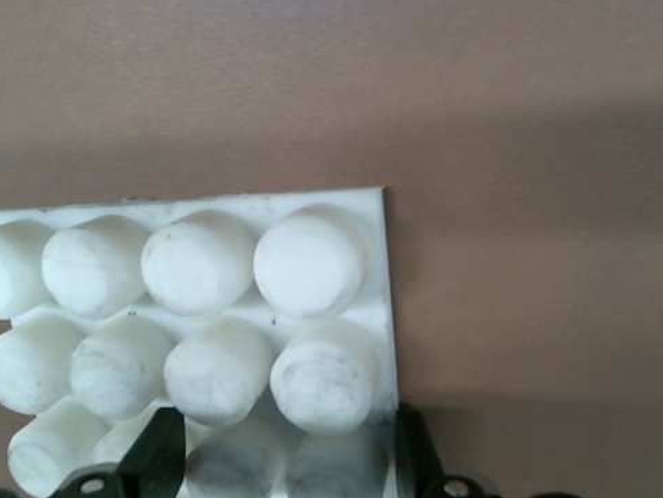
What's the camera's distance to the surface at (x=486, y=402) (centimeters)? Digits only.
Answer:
14.5
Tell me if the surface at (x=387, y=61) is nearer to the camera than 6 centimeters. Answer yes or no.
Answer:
No
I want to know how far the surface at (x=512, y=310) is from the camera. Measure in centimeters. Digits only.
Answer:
13.6
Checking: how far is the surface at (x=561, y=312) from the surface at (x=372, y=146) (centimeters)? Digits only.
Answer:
6.3
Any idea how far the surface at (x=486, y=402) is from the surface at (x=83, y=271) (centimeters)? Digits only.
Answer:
11.3
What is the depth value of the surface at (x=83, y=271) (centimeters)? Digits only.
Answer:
13.8
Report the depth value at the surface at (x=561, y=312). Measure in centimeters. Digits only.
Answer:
13.3
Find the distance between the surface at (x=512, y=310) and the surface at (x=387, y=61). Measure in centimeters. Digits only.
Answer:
6.9
